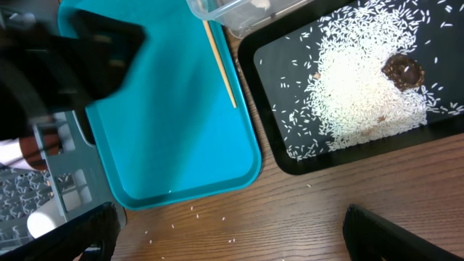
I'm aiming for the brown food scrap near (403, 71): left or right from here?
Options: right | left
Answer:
right
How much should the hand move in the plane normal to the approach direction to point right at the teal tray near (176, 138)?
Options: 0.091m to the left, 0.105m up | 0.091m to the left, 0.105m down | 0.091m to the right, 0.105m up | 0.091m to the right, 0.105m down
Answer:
0.091m to the left, 0.105m down
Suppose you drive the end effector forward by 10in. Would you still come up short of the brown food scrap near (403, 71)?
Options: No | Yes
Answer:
No
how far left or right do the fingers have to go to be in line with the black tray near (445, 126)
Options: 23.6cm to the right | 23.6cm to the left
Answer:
23.6cm to the right
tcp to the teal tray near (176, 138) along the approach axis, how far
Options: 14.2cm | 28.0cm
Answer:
28.0cm
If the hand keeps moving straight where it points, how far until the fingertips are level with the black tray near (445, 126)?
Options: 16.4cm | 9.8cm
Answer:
16.4cm
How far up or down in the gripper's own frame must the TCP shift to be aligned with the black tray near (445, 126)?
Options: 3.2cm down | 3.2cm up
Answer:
3.2cm down
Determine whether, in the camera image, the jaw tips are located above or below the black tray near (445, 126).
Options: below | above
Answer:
below
